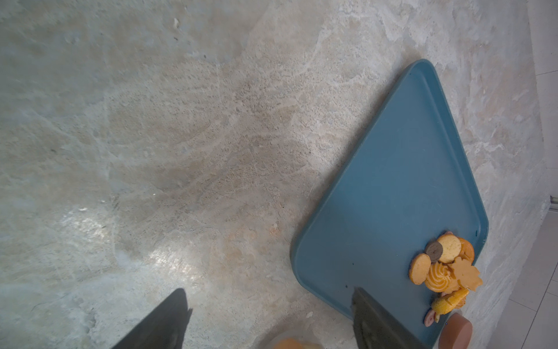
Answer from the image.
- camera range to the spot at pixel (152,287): 5.4 inches.
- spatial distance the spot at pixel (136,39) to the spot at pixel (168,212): 3.9 inches.
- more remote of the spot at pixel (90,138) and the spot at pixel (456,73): The spot at pixel (456,73).
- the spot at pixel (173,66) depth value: 4.8 inches.
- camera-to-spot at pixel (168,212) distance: 5.3 inches.
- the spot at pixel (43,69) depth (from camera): 3.9 inches.
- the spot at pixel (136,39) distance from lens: 4.4 inches.
